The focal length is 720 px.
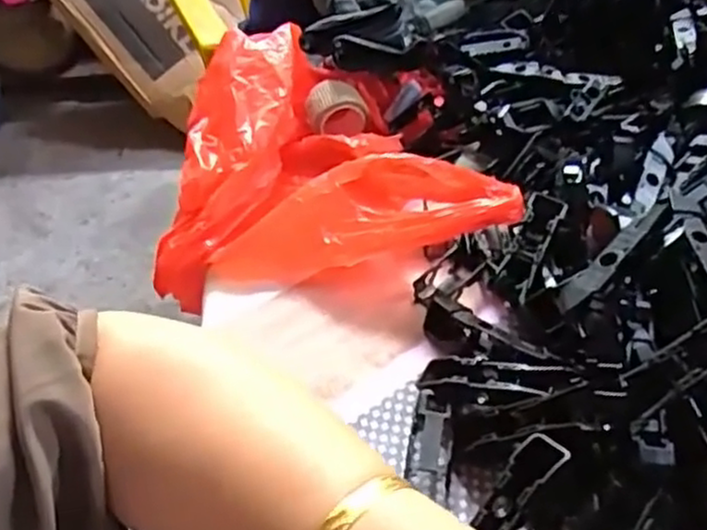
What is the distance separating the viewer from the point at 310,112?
450mm

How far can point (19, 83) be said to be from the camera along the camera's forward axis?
2.29m

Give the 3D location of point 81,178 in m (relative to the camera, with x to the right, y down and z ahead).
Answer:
(-0.735, -0.234, 1.956)

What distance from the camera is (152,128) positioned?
2.04 metres

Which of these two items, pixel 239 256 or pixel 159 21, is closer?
pixel 239 256

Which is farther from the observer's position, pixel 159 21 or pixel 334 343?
pixel 159 21

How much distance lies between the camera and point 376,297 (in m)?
0.37

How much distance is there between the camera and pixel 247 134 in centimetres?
41.6

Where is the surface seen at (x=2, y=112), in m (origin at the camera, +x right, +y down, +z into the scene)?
(-1.109, -0.483, 2.282)

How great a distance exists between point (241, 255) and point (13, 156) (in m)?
1.89

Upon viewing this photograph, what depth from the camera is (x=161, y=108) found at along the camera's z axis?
6.575 ft

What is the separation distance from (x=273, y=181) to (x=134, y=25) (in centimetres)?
176.6

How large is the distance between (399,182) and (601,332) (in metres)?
0.16

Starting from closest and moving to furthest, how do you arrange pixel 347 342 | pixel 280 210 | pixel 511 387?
pixel 511 387, pixel 347 342, pixel 280 210

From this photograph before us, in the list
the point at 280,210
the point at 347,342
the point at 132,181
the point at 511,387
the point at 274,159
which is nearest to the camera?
the point at 511,387

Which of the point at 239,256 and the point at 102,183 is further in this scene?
the point at 102,183

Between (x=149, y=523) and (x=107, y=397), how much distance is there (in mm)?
51

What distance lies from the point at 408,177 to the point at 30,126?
2.08 metres

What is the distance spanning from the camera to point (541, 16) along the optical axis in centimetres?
52.5

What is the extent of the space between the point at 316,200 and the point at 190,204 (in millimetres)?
83

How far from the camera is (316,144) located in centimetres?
44.1

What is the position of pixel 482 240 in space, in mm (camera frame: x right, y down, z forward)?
(67, -13, 376)

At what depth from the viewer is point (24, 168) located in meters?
1.99
